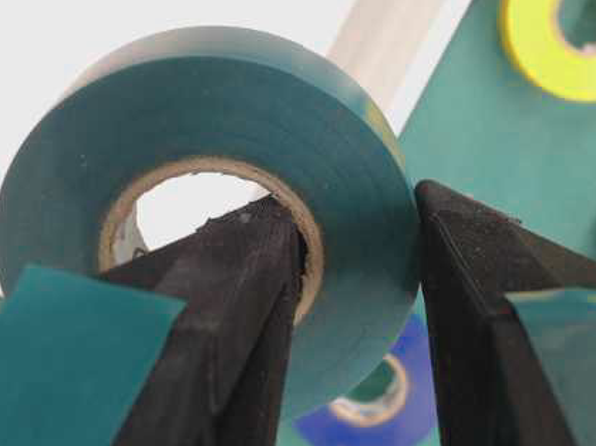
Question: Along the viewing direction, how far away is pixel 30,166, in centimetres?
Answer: Roughly 14.0 centimetres.

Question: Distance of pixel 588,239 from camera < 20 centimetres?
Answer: No.

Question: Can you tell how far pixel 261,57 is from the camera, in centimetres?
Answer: Roughly 13.4 centimetres.

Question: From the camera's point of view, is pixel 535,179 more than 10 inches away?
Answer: Yes.

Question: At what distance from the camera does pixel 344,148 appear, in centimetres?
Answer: Roughly 14.0 centimetres.

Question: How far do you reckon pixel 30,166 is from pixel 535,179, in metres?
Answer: Roughly 0.319 metres.

